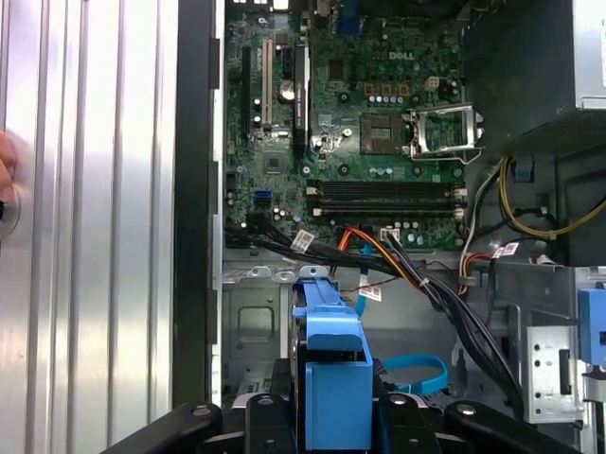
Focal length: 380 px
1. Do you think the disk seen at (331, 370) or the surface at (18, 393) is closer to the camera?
The disk seen at (331, 370).
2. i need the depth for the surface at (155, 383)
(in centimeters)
38.1cm.
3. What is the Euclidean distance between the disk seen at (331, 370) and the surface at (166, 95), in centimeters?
36.8cm.
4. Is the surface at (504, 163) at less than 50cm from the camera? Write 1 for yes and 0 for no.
1
